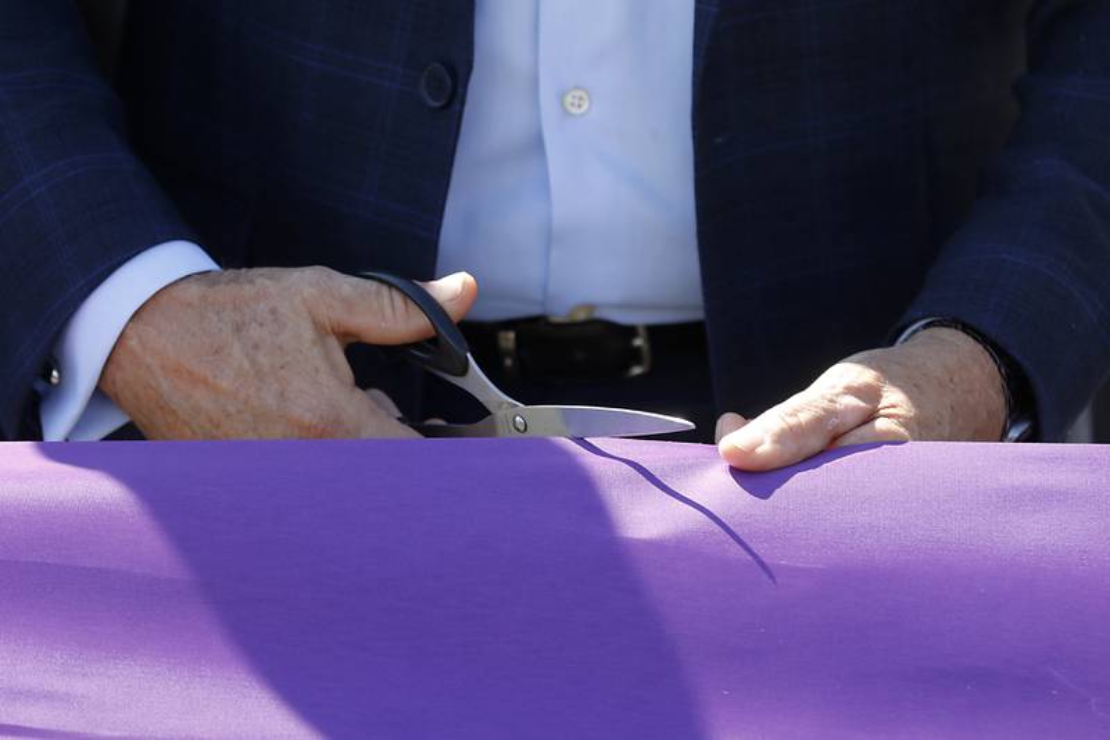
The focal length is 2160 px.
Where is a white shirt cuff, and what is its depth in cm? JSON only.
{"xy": [100, 339], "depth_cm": 89.8}
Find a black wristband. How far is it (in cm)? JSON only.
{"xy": [1005, 371], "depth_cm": 92.6}
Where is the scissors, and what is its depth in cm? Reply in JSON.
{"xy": [504, 406], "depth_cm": 85.2}
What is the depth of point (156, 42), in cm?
107.6
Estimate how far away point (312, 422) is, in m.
0.862
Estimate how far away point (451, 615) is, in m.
0.697
